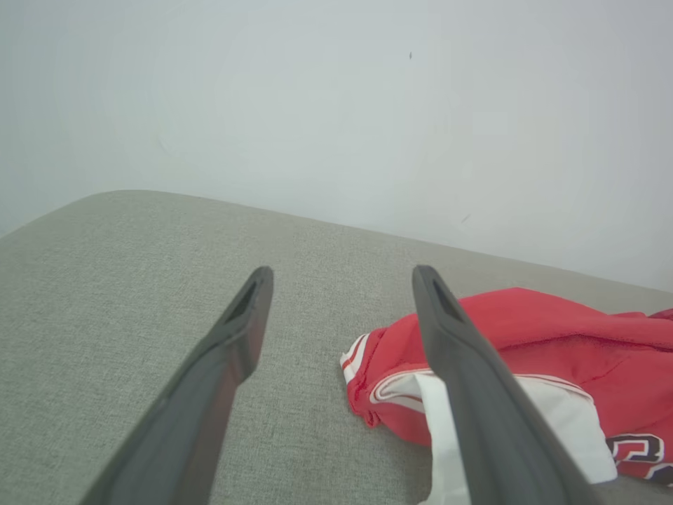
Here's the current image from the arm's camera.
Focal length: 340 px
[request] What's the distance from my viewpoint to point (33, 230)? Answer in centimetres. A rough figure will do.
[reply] 36 cm
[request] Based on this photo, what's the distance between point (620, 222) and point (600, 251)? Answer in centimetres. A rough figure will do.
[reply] 7 cm
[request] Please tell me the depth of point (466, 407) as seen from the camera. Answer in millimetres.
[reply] 68 mm
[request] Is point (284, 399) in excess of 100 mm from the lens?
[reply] Yes
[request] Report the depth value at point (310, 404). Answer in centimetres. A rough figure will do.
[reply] 23 cm
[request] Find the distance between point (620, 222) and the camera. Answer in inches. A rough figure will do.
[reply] 26 in
